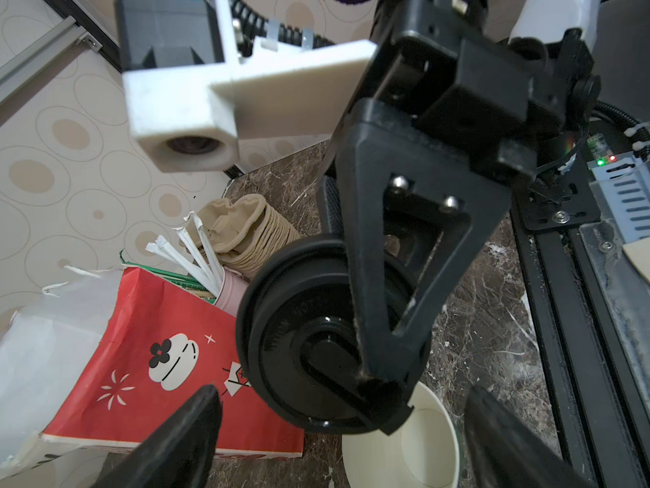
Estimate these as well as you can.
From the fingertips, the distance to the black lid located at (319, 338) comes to 2.3cm.
